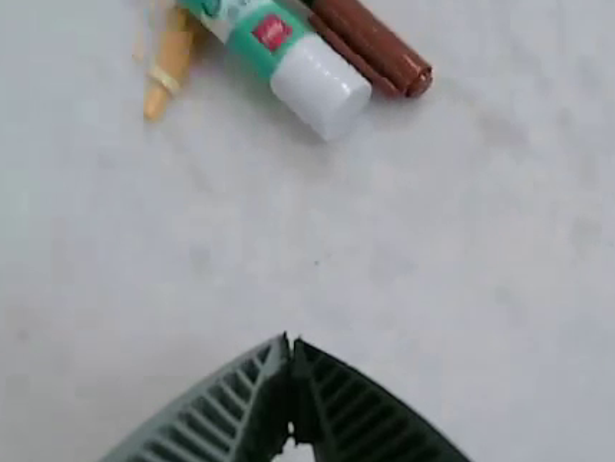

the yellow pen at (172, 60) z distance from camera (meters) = 0.205
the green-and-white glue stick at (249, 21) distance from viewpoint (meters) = 0.176
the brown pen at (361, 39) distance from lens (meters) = 0.178
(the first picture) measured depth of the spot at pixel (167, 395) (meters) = 0.181
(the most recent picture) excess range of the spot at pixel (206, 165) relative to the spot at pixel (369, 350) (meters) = 0.029
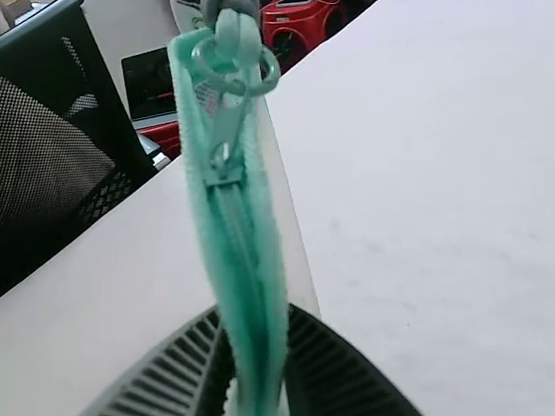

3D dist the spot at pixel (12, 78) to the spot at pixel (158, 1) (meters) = 1.783
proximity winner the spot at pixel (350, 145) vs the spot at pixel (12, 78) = spot at pixel (350, 145)
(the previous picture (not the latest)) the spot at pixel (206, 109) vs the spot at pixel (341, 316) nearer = spot at pixel (341, 316)
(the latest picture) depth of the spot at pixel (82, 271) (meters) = 0.370
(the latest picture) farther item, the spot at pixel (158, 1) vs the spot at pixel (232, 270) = spot at pixel (158, 1)
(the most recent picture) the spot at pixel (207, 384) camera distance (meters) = 0.097
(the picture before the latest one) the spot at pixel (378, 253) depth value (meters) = 0.176
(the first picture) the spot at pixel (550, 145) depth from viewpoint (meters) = 0.171
